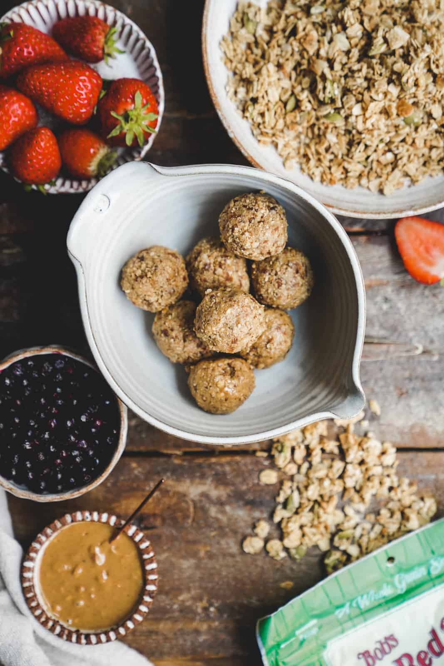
the strawberry with green stem at <87, 38> physical width: 1 inch
the fluted brown and white dish at <37, 595> width estimate: 3 inches
estimated depth of the strawberry with green stem at <87, 38>: 18 inches
longest extent of the red strawberry at <63, 88>: 2 inches
required jaw opening for the peanut butter in bowl at <90, 578>: 3 inches
